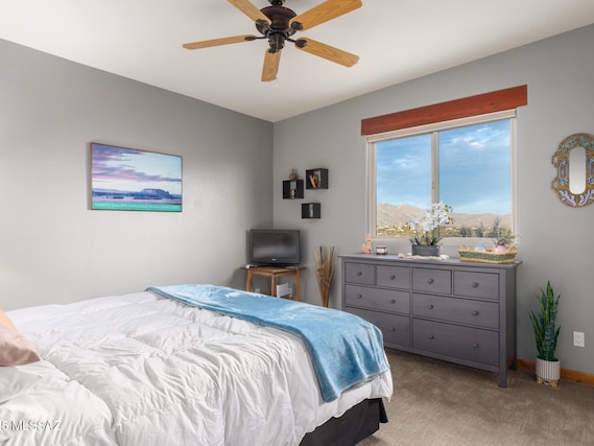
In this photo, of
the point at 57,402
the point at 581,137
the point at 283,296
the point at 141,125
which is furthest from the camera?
the point at 283,296

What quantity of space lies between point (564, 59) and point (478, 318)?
2.15m

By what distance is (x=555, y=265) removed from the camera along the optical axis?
2.92m

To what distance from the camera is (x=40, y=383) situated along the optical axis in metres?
1.19

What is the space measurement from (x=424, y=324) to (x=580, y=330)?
1146mm

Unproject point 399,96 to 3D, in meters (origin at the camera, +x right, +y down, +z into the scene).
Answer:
(1.08, -1.33, 3.90)

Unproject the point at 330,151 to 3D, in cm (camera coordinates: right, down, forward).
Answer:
(41, -87, 453)

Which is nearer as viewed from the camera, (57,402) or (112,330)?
(57,402)

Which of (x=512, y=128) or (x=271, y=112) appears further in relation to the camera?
(x=271, y=112)

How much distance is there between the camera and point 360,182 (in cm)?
422

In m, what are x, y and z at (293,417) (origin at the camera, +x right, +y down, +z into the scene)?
(-0.01, 0.82, 1.56)

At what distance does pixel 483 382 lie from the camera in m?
2.83

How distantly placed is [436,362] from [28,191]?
377cm

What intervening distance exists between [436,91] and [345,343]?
2.81m

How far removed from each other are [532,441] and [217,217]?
3.62m

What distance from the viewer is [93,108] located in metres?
3.50

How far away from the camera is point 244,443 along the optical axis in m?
1.38

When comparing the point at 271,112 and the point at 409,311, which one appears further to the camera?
the point at 271,112

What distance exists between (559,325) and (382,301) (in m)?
1.39

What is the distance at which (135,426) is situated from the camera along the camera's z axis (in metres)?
1.13

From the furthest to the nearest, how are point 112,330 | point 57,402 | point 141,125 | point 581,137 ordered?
point 141,125
point 581,137
point 112,330
point 57,402

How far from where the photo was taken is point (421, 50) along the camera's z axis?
313 centimetres

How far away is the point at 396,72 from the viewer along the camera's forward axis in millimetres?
3574
